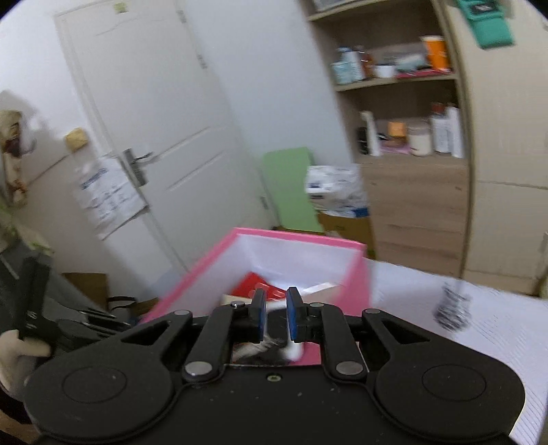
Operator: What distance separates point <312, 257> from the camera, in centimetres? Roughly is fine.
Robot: About 33 centimetres from the camera.
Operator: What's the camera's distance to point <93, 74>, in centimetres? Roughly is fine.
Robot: 83 centimetres from the camera.
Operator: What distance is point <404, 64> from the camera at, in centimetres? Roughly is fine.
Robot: It's roughly 68 centimetres from the lens.
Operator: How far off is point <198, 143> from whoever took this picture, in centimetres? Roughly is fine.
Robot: It's 138 centimetres away.
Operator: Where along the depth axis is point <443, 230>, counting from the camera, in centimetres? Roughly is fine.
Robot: It's roughly 89 centimetres from the lens.
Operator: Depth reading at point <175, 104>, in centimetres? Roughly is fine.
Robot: It's 123 centimetres away.
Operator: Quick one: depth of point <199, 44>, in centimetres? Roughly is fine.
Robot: It's about 126 centimetres away.
